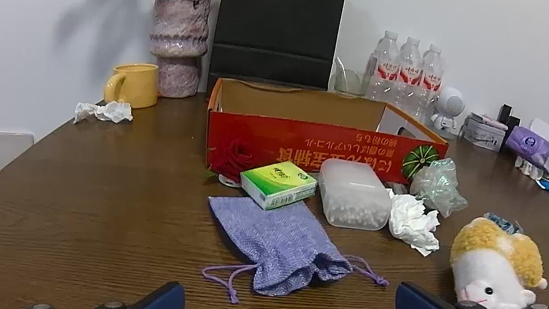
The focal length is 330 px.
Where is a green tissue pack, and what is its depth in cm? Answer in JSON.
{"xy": [279, 183], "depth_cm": 33.1}
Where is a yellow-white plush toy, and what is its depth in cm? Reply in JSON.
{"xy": [492, 265], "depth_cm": 23.0}
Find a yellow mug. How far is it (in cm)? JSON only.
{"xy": [135, 85], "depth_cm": 55.0}
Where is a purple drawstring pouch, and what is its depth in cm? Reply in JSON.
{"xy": [279, 245], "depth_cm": 24.3}
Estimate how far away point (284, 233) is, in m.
0.26
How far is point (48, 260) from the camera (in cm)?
21.4
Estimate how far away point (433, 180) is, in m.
0.38
